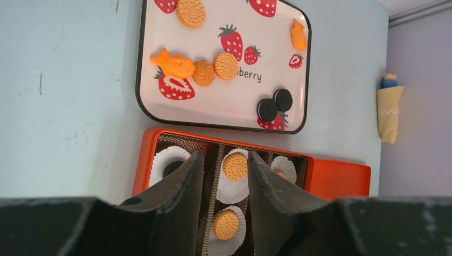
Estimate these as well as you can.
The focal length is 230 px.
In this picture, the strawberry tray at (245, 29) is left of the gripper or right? Looks like right.
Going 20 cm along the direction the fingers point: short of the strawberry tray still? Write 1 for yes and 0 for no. 1
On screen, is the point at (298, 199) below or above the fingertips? The point at (298, 199) appears below the fingertips in the 2D image.
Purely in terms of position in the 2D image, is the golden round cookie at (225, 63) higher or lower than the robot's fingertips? The golden round cookie at (225, 63) is higher in the 2D image.
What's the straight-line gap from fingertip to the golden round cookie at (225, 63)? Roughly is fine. I'd put it at 27 cm.
